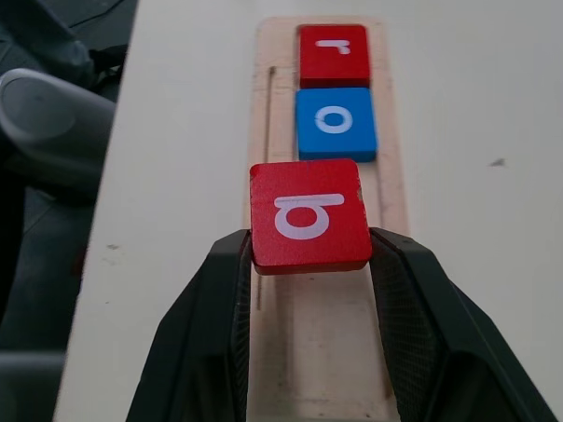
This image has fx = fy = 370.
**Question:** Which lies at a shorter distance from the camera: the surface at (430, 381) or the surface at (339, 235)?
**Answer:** the surface at (430, 381)

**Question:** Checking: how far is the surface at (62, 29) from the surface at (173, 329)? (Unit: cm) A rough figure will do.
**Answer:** 118 cm

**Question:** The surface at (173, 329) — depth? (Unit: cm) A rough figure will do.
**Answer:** 6 cm

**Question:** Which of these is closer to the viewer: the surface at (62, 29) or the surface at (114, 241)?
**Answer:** the surface at (114, 241)

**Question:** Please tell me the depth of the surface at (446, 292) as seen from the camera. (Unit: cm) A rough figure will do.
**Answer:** 7 cm

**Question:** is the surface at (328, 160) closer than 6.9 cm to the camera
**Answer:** nope

